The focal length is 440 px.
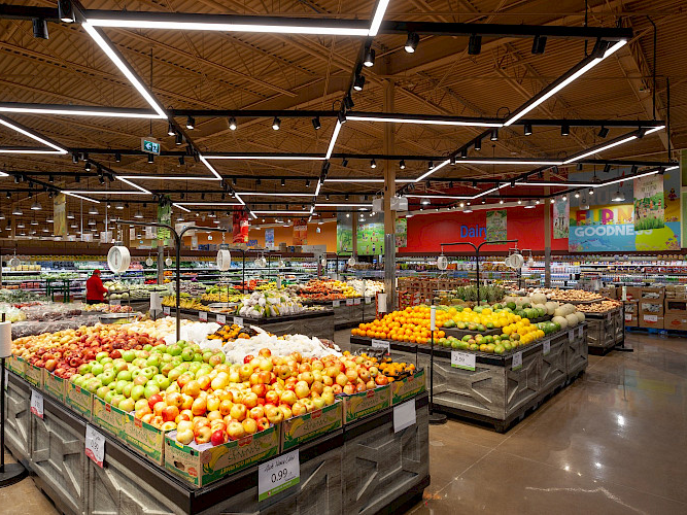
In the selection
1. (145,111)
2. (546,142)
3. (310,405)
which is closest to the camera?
(310,405)

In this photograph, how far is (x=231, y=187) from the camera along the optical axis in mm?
12402

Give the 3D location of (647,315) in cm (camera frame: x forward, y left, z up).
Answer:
(1157, -771, -148)

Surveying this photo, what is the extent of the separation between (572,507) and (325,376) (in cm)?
211

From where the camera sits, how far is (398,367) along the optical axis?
329 cm

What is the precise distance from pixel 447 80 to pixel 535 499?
8.64 meters

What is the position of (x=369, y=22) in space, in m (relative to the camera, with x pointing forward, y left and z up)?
(3.81, -0.22, 2.05)

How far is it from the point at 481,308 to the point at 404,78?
534 centimetres

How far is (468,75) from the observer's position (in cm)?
948

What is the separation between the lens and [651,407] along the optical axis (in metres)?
5.59

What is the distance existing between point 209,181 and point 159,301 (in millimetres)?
16124

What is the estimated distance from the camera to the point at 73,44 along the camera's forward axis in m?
7.75

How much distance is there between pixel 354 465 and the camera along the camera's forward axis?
2.68 m

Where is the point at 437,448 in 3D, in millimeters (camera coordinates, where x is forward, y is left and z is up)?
(4254, -892, -1840)

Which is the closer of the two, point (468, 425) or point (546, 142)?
point (468, 425)

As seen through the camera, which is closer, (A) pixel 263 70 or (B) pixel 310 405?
(B) pixel 310 405

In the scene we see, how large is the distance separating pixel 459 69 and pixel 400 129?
421 cm

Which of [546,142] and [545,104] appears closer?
[545,104]

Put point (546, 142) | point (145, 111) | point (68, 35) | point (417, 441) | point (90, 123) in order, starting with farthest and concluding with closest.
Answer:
point (546, 142)
point (90, 123)
point (68, 35)
point (145, 111)
point (417, 441)

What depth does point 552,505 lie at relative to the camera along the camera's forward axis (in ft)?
10.8

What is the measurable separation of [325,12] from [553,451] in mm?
6886

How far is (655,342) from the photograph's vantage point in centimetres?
1032

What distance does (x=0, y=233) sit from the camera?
30.0 metres
